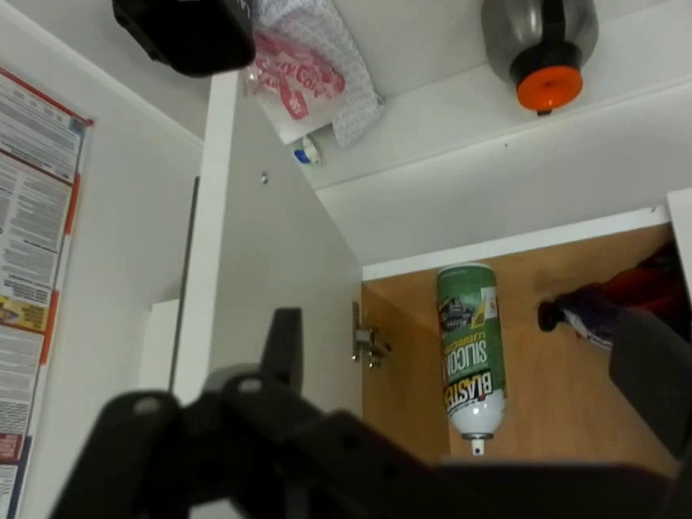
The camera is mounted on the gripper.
### Distance of point (x=451, y=486) from camera < 6 cm?
No

### Find the distance between point (x=307, y=12) and the camera. Tell me briefly.
The range from the camera to point (x=307, y=12) is 87.7 cm.

### How much larger is the depth of point (x=170, y=121) than that of point (x=151, y=448)? Tell me briefly.
Compared with point (x=151, y=448), point (x=170, y=121) is farther from the lens by 85.4 cm.

